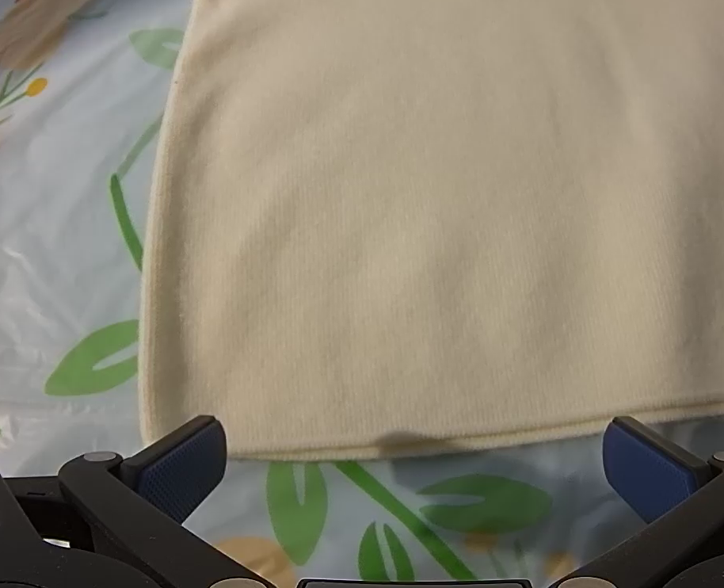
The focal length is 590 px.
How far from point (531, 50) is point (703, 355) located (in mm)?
161

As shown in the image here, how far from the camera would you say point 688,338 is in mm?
204

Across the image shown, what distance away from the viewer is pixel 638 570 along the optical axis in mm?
64

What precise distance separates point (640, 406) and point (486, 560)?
79mm

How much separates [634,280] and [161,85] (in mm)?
233

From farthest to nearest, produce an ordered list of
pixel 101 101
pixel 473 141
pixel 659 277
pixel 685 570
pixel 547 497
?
1. pixel 101 101
2. pixel 473 141
3. pixel 659 277
4. pixel 547 497
5. pixel 685 570

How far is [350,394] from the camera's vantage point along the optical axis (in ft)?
0.681

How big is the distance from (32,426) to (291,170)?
15.1 centimetres

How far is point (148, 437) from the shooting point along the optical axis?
0.201 metres

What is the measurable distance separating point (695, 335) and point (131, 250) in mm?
231

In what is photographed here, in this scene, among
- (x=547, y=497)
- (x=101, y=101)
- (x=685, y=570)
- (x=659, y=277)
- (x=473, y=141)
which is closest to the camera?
(x=685, y=570)

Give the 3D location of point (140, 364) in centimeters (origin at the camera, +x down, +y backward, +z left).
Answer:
(2.6, -20.9, 8.3)

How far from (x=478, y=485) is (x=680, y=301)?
10.6cm

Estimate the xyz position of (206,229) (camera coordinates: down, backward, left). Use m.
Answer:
(-0.026, -0.233, 0.063)

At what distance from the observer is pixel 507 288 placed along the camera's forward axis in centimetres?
21.8

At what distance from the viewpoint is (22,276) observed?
23.4 cm

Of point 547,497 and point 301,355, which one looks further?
point 301,355

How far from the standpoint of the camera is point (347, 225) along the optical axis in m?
0.231

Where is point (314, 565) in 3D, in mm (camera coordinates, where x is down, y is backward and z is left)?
(92, -188, 18)

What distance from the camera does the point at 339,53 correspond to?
26.2cm

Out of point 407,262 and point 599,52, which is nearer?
point 407,262

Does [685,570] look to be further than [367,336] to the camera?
No

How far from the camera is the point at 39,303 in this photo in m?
0.229
